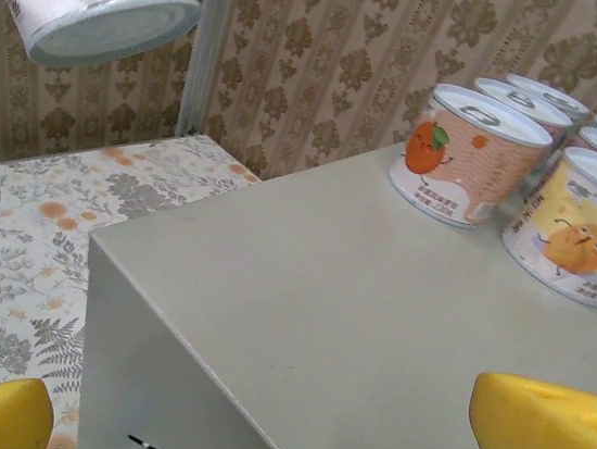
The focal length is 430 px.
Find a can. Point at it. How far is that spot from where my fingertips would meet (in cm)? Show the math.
Where the fingertips would meet: pixel (261, 396), depth ≈ 9.3 cm
Can: pixel (471, 148), depth ≈ 23.8 cm
Forward = object depth − fingertip depth = 23.8 − 9.3 = 14.5 cm
Right of the fingertips ≈ 12.1 cm
Down from the fingertips ≈ -8.4 cm
Total distance = √(forward² + right² + down²) = √(14.5² + 12.1² + (-8.4)²) = 20.7 cm
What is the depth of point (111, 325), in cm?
17.9
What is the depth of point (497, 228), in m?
0.281
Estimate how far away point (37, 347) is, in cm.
49.3
